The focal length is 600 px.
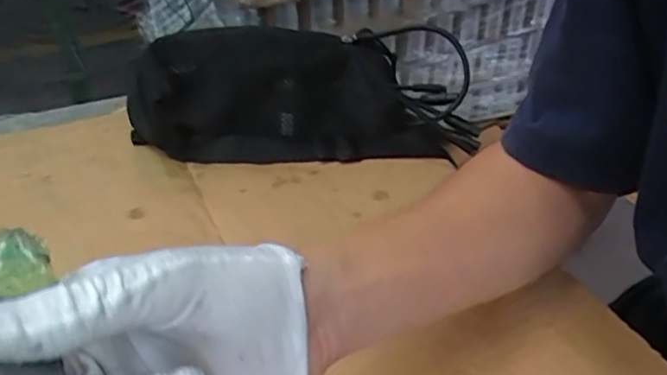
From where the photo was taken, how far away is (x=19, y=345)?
0.569ft

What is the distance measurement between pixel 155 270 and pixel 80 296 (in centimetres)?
2.5

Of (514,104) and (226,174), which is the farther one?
(514,104)

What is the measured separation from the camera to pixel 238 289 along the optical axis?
0.722ft

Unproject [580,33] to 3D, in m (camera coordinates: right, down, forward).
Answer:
(0.134, -0.084, 0.330)

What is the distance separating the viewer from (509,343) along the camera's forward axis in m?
0.36

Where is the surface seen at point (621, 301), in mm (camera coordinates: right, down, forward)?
(235, 93, 496)

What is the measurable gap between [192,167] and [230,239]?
0.09 m

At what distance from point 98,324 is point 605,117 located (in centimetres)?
27.8

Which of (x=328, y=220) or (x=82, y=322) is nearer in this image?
(x=82, y=322)

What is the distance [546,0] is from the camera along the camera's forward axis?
205.3cm

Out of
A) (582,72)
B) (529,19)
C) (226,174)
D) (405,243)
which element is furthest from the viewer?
(529,19)

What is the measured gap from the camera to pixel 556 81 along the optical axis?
1.160 ft

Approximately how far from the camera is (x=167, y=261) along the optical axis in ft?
0.69

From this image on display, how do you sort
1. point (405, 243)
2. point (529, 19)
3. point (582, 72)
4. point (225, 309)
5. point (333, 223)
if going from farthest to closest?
1. point (529, 19)
2. point (333, 223)
3. point (582, 72)
4. point (405, 243)
5. point (225, 309)

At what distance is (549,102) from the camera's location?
0.36m

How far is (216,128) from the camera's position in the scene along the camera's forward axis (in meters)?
0.52

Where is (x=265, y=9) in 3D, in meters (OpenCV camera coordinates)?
(-0.167, -0.438, 1.489)

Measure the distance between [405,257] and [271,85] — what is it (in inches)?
9.96

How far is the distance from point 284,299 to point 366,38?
34.9 centimetres

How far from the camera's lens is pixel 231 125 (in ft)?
1.70

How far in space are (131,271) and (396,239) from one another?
0.14 m

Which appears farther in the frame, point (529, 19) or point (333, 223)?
point (529, 19)
